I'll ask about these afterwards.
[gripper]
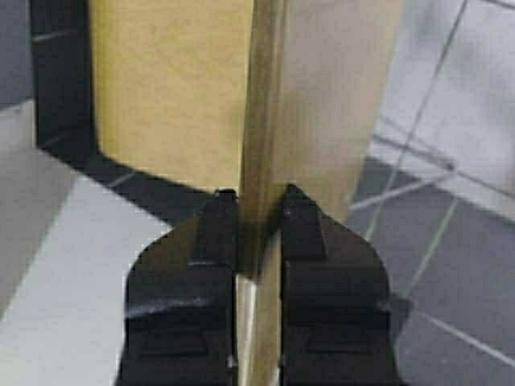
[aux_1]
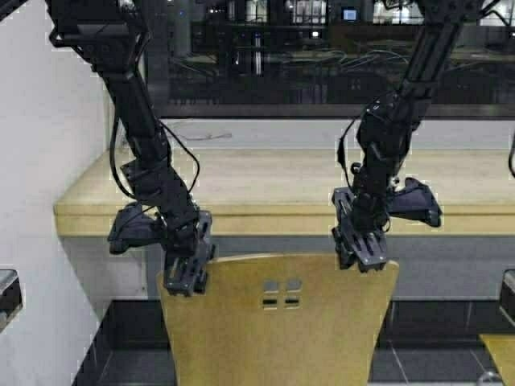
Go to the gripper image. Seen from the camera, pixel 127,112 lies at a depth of 0.61 meters.
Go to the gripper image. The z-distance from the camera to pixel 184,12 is 0.53 meters.
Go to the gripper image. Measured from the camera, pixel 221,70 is 0.54 meters away.
